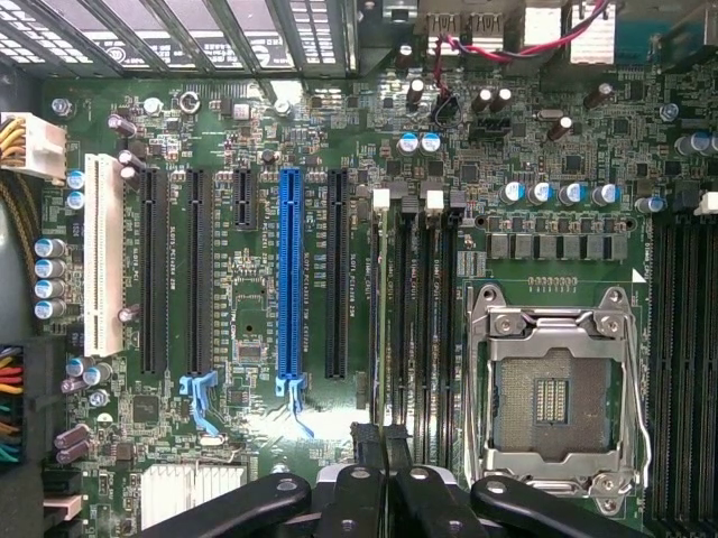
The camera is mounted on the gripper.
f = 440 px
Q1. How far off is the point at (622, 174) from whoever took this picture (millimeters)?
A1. 196

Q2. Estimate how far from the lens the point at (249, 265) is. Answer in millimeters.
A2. 199

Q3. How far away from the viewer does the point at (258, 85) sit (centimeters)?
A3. 19.7

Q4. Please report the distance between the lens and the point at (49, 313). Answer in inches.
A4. 7.6

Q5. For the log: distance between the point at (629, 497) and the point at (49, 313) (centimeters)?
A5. 27.2

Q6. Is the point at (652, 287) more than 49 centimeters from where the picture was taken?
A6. No.

